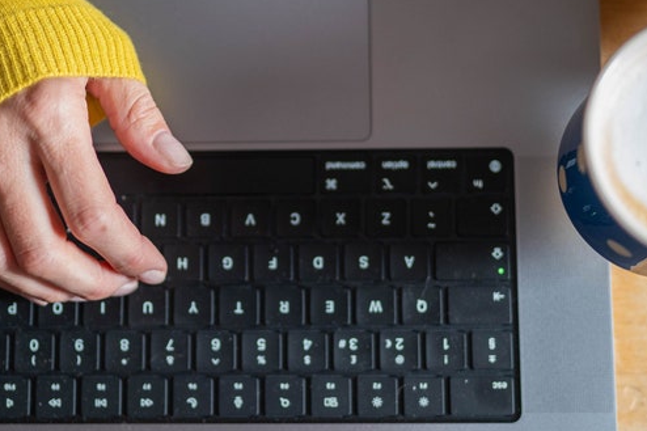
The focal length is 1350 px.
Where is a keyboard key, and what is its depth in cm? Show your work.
Pixel: (472, 261)
Opposite edges: (435, 261), (510, 261)
Apparent size = 510 - 435 = 75 px
Physical size: about 3.2 cm
Depth = focal length * physical size / apparent size = 1350 * 3.2 / 75 = 57.6 cm
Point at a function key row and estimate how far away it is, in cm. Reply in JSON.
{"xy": [187, 396], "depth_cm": 56.7}
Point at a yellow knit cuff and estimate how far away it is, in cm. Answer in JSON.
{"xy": [21, 66], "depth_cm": 52.5}
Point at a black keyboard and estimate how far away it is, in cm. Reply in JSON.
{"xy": [227, 296], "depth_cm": 57.2}
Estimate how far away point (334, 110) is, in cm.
59.0
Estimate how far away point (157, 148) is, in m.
0.541
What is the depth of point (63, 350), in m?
0.571
